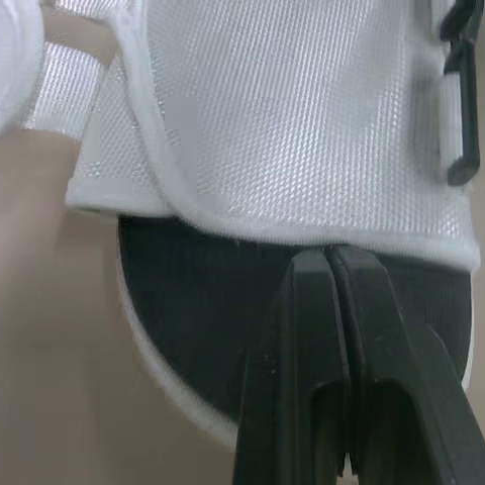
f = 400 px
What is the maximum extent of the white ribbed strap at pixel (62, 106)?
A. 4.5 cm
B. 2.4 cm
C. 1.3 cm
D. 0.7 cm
B. 2.4 cm
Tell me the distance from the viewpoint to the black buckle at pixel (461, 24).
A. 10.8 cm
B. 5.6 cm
A. 10.8 cm
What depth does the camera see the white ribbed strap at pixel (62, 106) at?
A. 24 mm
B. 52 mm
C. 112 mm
C. 112 mm
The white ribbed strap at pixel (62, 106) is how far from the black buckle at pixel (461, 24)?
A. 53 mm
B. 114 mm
B. 114 mm
